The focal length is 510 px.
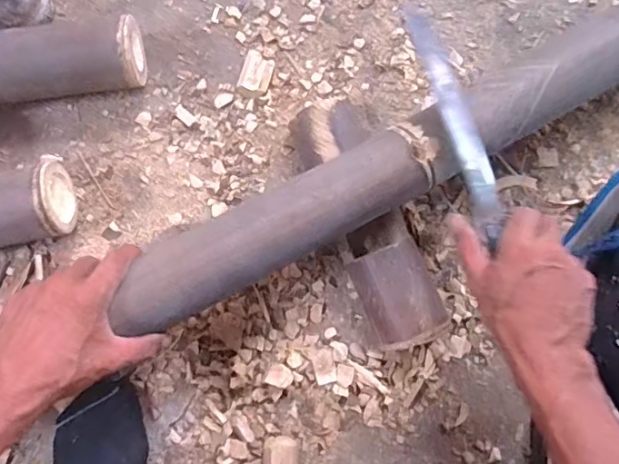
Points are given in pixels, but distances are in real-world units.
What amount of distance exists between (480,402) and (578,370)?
0.679 ft

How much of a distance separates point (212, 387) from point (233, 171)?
0.810 feet

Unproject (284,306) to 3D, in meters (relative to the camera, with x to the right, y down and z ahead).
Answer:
(-0.028, 0.084, 0.591)

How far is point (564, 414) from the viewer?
1.228ft

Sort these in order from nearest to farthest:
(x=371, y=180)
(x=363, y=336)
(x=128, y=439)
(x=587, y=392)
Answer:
1. (x=587, y=392)
2. (x=371, y=180)
3. (x=128, y=439)
4. (x=363, y=336)

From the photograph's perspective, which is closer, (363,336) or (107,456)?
(107,456)

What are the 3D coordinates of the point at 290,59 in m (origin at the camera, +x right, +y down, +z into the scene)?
(-0.024, -0.216, 0.630)

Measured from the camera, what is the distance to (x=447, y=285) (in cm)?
59.7

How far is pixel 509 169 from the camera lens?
23.68 inches

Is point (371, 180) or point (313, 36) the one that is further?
point (313, 36)

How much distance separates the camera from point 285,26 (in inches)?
25.01

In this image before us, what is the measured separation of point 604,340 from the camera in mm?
507

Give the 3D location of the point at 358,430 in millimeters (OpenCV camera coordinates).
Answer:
(53, 215, 572)

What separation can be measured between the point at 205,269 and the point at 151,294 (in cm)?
5.1

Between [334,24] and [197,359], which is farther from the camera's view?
[334,24]

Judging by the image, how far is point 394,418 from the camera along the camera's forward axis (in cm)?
57.1

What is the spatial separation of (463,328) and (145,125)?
1.460 ft

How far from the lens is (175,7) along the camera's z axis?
640 mm

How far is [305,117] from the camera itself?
0.570 meters

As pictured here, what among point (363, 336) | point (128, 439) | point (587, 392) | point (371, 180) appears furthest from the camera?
point (363, 336)

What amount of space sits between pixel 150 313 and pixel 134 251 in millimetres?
64

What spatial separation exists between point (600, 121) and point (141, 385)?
618mm

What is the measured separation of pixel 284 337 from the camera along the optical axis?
582 mm
